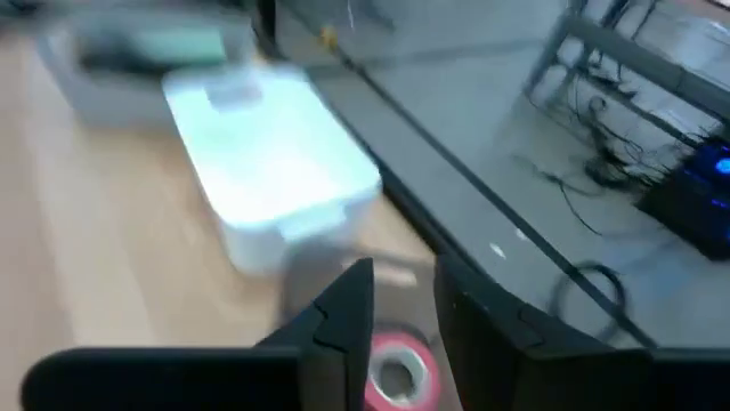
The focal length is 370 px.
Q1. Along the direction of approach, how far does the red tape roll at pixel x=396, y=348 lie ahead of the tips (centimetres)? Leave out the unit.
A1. 12.7

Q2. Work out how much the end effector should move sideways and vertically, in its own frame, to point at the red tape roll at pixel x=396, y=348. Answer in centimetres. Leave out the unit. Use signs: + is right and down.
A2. [1.2, 14.0]

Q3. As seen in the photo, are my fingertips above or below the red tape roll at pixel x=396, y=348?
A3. above

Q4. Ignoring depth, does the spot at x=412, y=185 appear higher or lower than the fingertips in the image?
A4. higher

